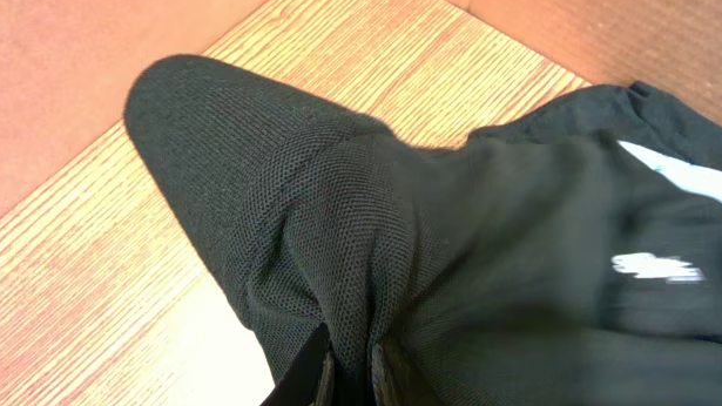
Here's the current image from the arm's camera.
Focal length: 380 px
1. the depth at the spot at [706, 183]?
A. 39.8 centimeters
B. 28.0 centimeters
B. 28.0 centimeters
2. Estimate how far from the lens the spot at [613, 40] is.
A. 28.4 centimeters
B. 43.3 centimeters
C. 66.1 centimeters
A. 28.4 centimeters
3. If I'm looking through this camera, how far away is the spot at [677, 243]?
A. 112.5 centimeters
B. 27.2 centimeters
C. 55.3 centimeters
B. 27.2 centimeters
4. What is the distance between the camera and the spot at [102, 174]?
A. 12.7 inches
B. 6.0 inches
A. 12.7 inches
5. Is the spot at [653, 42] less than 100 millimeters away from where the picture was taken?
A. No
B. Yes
A. No
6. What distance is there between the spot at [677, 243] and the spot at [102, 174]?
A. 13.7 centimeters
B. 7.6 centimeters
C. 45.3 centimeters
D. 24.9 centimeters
C. 45.3 centimeters
